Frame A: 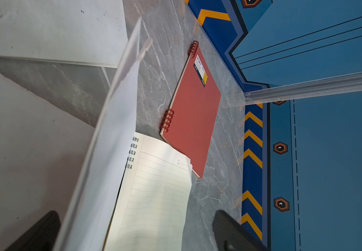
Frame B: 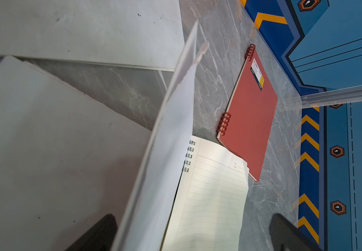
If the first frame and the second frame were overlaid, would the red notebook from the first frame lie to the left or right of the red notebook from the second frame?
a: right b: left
b
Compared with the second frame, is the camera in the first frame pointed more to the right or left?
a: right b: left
a
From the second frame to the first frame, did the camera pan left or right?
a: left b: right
b
